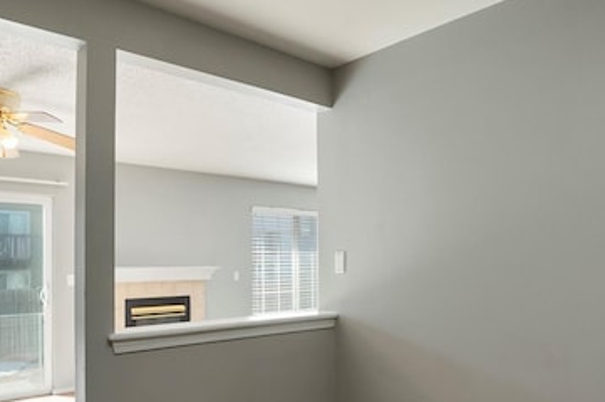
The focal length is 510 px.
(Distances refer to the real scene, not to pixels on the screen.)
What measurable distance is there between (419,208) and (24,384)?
451 cm

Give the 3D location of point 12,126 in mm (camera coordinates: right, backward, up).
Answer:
(-1840, -3205, 465)

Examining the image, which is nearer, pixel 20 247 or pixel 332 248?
pixel 332 248

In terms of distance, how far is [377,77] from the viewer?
2.66m

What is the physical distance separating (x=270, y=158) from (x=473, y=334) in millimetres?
3514

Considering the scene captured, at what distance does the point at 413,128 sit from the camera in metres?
2.47

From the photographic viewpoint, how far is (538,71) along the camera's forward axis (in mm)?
2075

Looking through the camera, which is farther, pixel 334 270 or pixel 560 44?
pixel 334 270

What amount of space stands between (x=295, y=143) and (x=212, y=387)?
9.35ft

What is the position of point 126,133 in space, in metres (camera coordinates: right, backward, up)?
(-1.46, -4.22, 0.55)

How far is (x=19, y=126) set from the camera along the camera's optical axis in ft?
10.3

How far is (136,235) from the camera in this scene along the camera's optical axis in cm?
560

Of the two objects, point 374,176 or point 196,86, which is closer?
point 374,176

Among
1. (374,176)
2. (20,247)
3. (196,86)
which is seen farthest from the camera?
(20,247)

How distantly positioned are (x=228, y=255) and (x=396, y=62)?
168 inches

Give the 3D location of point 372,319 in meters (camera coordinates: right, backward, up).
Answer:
(0.35, -2.55, -0.60)

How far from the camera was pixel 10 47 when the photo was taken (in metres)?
2.56

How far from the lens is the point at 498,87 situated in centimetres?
219

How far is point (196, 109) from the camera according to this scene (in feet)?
11.8

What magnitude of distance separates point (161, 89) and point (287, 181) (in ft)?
12.9

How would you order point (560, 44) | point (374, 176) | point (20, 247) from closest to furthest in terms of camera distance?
point (560, 44), point (374, 176), point (20, 247)

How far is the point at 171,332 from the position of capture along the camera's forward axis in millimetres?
2048

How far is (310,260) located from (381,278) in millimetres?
4995
